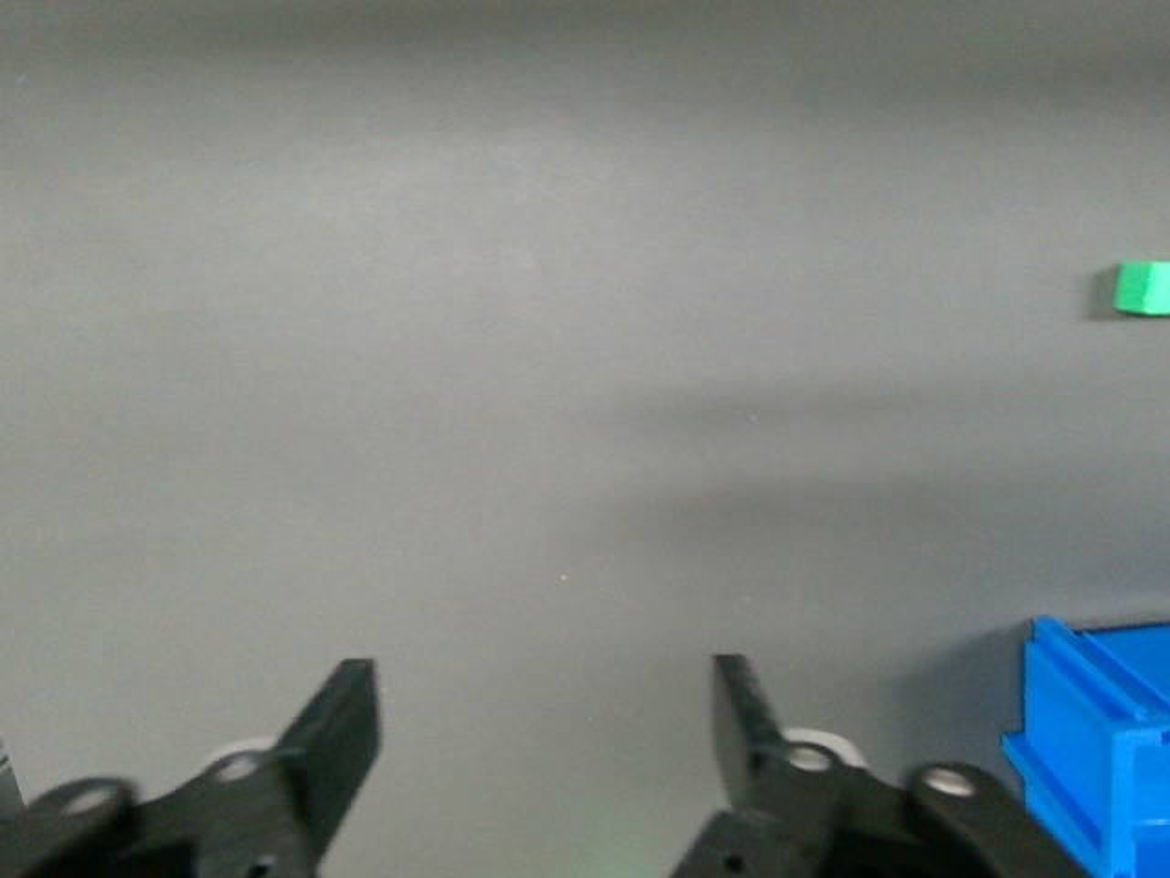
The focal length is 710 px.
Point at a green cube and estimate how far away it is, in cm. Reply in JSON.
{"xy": [1143, 282], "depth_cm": 51.9}
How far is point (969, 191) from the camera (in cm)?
52.2
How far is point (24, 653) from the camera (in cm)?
65.4
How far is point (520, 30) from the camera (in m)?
0.508
